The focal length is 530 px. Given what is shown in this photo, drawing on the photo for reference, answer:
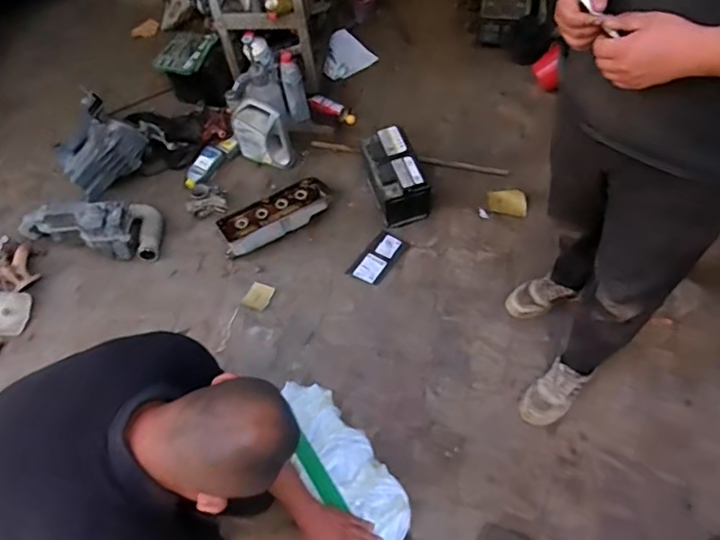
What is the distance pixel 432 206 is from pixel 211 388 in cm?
122.4

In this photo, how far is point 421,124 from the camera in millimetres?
2099

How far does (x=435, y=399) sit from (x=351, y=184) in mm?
882

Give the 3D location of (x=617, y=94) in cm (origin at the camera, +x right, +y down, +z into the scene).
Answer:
(40.3, -27.4, 83.3)

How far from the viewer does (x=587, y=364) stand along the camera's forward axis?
1.387 m

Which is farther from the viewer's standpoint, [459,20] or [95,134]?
[459,20]

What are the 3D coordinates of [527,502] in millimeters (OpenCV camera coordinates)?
(420, 583, 1337)

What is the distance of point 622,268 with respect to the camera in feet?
3.580

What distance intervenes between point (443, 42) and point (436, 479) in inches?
74.02

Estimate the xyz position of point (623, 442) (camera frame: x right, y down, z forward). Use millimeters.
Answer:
(670, 439, 1357)

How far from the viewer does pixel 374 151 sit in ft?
6.012

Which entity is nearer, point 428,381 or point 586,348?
point 586,348

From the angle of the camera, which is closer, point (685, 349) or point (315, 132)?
point (685, 349)

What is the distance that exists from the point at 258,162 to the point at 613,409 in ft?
4.845

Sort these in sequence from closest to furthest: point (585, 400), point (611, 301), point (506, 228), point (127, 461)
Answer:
point (127, 461)
point (611, 301)
point (585, 400)
point (506, 228)

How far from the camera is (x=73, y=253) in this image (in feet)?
6.083

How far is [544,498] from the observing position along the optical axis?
4.382 ft

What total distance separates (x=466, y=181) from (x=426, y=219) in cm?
20.7

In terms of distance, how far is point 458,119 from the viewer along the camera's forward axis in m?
2.085

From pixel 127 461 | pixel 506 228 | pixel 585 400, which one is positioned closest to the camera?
pixel 127 461

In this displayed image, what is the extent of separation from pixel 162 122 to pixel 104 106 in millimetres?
310

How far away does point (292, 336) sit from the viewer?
5.466 feet

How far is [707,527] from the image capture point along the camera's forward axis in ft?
4.155
